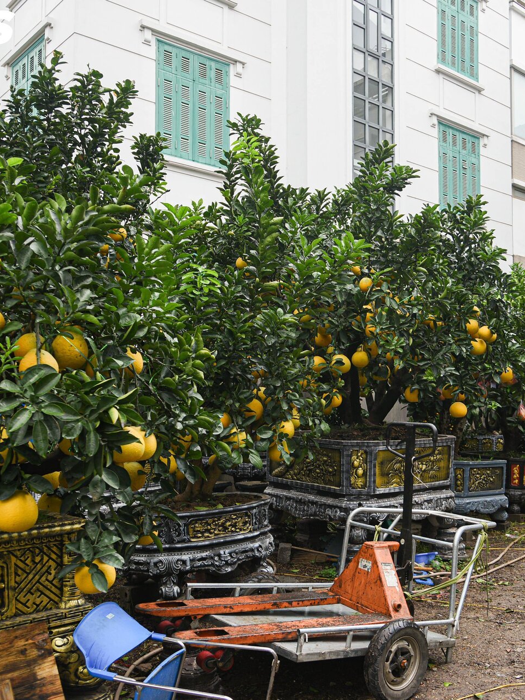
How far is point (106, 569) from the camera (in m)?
2.672
